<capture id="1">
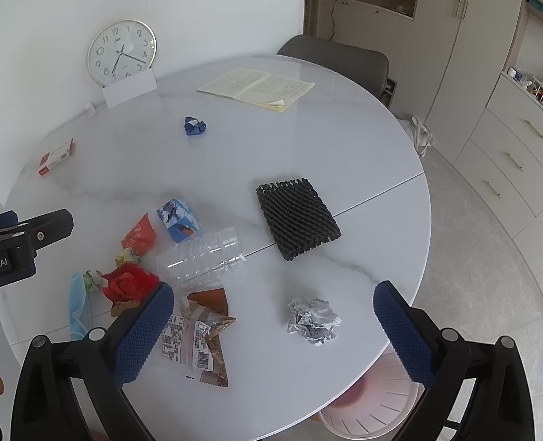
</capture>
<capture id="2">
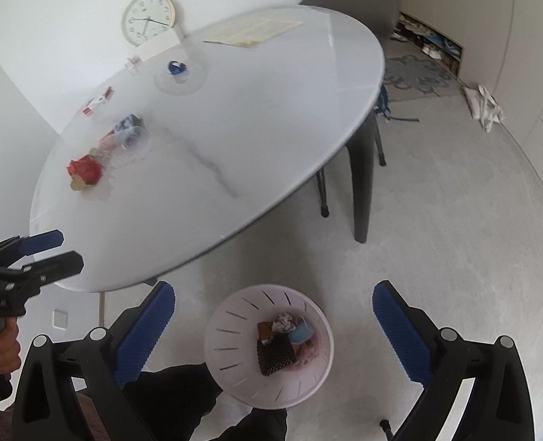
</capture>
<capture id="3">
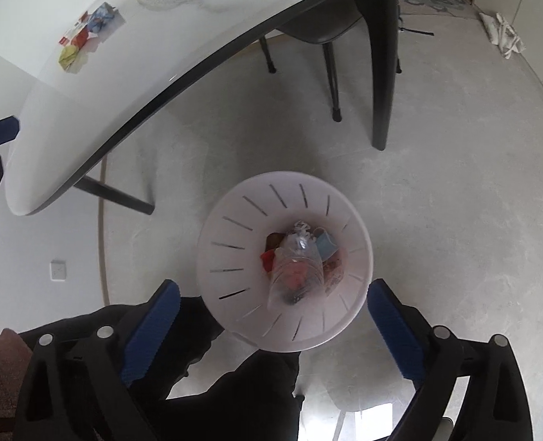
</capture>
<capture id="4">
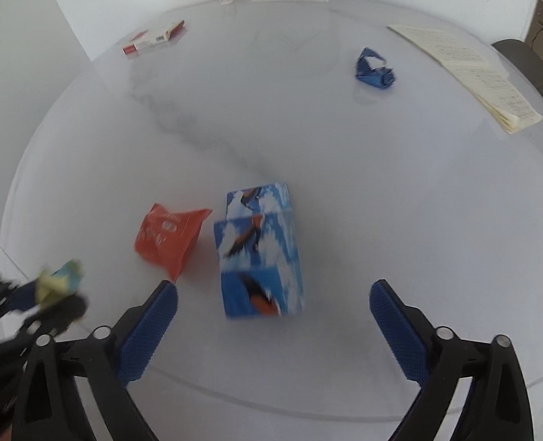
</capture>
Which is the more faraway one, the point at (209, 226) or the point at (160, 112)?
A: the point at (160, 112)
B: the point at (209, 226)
A
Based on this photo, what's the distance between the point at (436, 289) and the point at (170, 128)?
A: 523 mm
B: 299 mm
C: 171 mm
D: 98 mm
B
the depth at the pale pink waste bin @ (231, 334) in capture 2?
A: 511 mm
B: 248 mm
A
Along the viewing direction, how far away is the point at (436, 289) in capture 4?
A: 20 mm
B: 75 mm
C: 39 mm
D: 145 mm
D
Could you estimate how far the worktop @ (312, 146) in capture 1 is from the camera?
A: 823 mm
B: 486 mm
B
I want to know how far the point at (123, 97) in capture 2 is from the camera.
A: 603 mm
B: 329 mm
A
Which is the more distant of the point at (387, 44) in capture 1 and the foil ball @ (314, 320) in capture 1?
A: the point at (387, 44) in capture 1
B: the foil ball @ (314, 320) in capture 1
A
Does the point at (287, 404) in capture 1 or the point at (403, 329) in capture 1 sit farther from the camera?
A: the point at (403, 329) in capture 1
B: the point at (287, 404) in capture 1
B
